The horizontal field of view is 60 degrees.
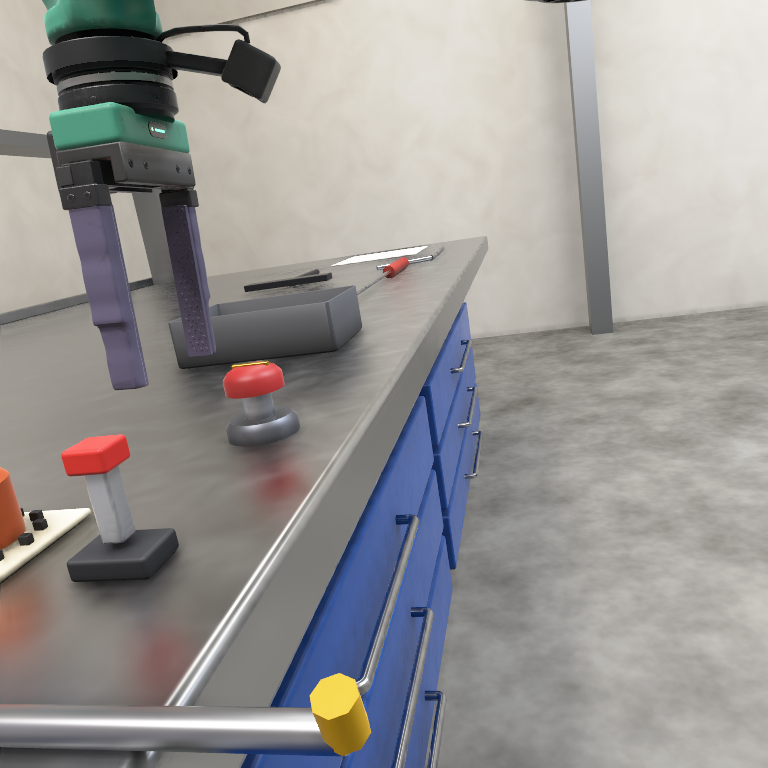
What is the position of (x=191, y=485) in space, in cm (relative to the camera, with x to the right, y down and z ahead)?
(-15.5, 8.2, 53.5)

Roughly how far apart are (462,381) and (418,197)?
306.8 centimetres

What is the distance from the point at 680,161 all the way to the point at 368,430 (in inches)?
197.44

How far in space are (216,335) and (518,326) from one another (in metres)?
4.598

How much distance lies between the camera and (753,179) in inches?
188.23

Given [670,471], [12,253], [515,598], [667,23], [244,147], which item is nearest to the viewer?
[515,598]

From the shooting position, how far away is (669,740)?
4.435 feet

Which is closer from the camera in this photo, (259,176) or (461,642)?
(461,642)

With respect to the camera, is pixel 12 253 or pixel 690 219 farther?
pixel 690 219

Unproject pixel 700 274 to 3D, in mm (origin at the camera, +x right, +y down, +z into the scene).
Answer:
(2388, -826, 5022)

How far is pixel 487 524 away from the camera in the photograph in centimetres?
235.7

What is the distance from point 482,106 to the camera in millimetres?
4986

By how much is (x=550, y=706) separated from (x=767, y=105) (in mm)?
4724

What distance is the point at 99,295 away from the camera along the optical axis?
353 millimetres

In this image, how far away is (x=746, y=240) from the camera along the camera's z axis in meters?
4.899

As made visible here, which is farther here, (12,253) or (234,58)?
(12,253)

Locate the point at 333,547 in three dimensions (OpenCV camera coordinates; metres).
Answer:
(-0.038, 0.122, 0.498)

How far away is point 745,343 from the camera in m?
4.089

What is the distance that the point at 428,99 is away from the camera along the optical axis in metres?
5.043

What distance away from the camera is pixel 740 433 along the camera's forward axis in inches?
109.55

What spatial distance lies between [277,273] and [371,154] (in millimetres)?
2715

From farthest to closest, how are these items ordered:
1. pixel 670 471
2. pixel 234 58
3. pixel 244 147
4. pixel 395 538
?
pixel 244 147 → pixel 670 471 → pixel 395 538 → pixel 234 58

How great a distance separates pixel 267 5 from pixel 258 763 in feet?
18.102
